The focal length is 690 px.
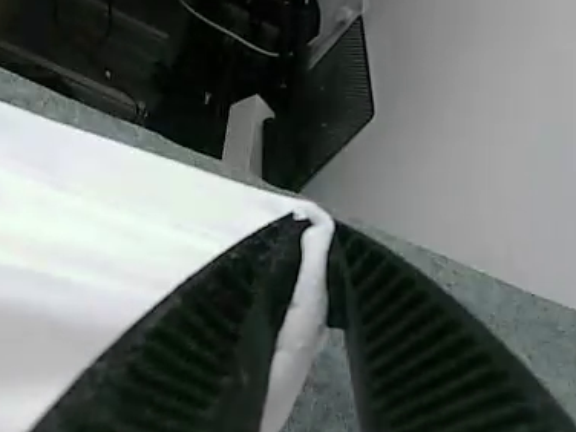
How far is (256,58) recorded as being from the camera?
66.81 inches

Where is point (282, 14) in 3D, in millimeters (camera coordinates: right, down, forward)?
(-15, -512, 1738)

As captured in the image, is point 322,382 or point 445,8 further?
point 445,8

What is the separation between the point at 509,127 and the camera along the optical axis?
0.789 m

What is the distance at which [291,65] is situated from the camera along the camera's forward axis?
1600mm

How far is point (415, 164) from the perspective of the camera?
951 millimetres

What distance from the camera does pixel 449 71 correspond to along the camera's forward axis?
0.960 meters

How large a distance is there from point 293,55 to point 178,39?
0.309 m

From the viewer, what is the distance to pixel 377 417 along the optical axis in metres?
0.091

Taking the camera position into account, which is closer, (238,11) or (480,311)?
(480,311)

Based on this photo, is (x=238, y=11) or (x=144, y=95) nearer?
(x=144, y=95)

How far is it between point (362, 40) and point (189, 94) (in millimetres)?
456

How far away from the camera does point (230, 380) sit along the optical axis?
9.7 cm

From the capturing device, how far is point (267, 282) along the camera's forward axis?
0.388 feet

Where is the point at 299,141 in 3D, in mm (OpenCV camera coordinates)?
(23, -150, 1393)

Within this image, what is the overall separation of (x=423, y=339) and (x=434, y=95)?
35.96 inches

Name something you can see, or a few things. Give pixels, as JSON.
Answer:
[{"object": "white shirt", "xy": [22, 265]}]

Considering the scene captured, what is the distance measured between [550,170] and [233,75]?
1072 millimetres
